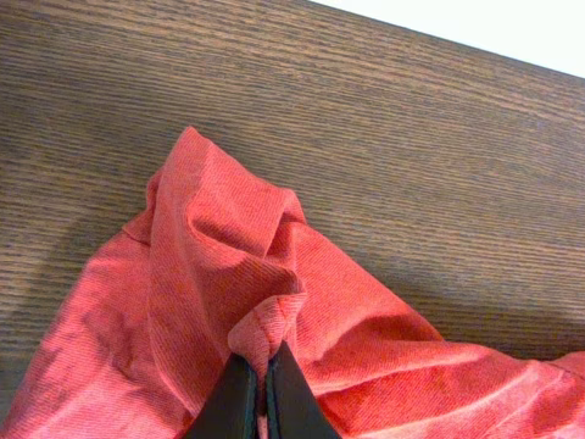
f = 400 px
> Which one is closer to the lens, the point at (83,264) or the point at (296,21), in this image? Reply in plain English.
Pretty sure it's the point at (83,264).
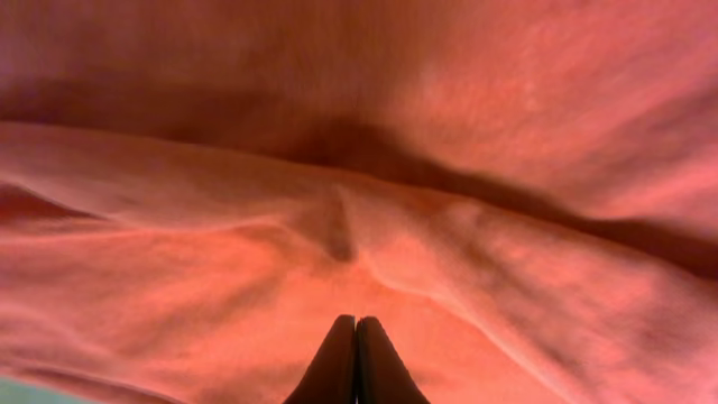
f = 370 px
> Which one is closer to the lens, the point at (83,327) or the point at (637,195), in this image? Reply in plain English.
Pretty sure it's the point at (637,195).
